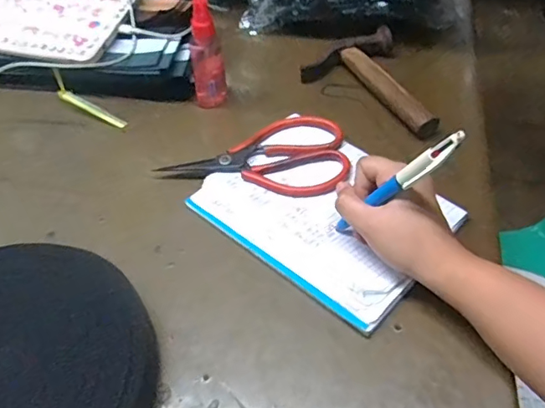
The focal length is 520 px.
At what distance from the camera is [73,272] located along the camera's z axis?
0.400m

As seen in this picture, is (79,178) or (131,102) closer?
(79,178)

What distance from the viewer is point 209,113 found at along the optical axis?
0.569m

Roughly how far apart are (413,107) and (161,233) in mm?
279

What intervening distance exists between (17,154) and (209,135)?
192mm

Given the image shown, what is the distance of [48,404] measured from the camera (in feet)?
1.132

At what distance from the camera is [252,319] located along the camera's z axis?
1.313ft

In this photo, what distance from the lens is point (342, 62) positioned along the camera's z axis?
23.53 inches

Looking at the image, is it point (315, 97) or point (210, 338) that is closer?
point (210, 338)

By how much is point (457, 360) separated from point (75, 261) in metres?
0.295

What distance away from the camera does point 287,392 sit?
363 millimetres

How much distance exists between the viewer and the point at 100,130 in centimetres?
55.0

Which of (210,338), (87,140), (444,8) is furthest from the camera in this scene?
(444,8)

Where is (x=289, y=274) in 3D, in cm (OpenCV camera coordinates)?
(1.3, 5.7, 41.6)

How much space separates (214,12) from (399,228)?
1.543 ft

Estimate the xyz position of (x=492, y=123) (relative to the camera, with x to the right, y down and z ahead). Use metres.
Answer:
(0.686, -0.252, 1.596)

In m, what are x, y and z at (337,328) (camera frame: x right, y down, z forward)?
(0.049, 0.093, 0.390)

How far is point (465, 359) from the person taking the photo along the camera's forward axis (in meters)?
0.369

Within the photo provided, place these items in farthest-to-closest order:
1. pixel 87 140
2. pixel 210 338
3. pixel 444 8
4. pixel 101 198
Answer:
pixel 444 8
pixel 87 140
pixel 101 198
pixel 210 338

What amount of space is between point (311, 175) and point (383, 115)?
0.411 ft

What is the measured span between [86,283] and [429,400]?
0.261 m

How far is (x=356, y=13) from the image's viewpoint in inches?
24.68

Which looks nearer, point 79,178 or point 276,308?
point 276,308
